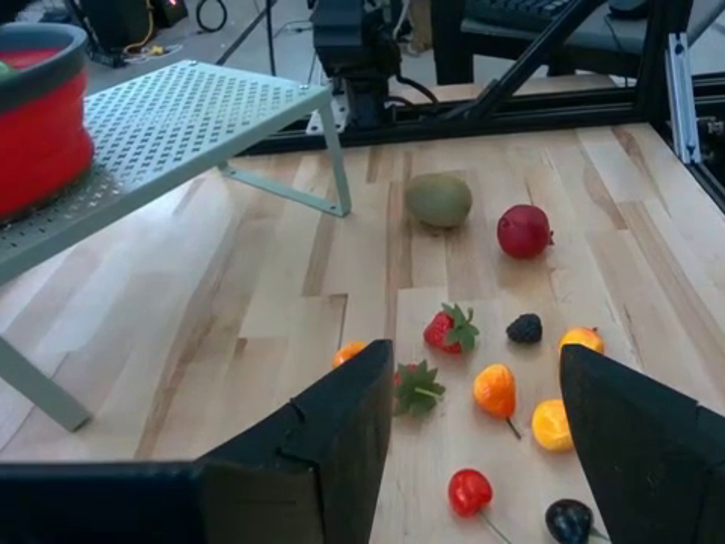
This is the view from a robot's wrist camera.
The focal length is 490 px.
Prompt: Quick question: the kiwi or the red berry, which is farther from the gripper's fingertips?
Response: the kiwi

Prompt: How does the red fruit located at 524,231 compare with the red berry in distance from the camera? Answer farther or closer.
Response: farther

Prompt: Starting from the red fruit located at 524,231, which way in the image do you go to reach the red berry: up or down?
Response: down

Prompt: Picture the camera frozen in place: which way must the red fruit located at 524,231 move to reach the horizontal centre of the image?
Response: left

